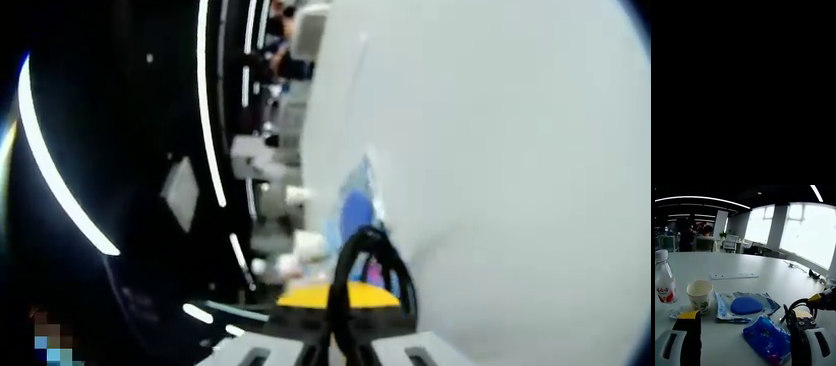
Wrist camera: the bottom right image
depth margin the white table at 738,265 over the long white strip at 734,276:
19 centimetres
larger camera distance the person at 704,233 or the blue bag at 767,339:
The person
sensor-to-spot at 767,336 distance:
18 centimetres
measured depth of the spot at 761,207:
314 centimetres
